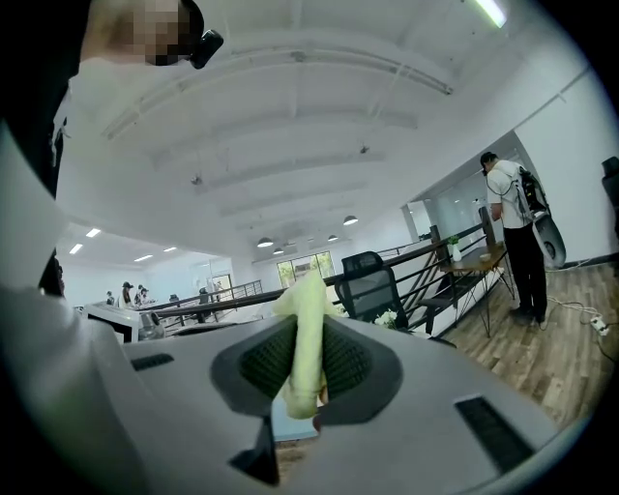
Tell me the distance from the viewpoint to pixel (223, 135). 2.04 m.
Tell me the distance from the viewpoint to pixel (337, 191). 5.01 m.
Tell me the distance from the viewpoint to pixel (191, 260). 4.61 m.
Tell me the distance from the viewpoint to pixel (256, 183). 3.74 m.
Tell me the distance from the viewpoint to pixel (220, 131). 1.94 m.
